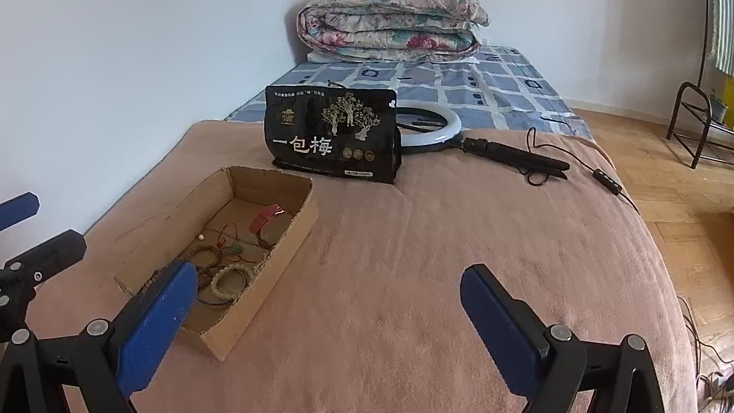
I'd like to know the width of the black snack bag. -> Roughly 15cm
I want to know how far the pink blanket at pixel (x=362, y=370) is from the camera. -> Roughly 26cm
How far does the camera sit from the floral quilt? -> Roughly 111cm
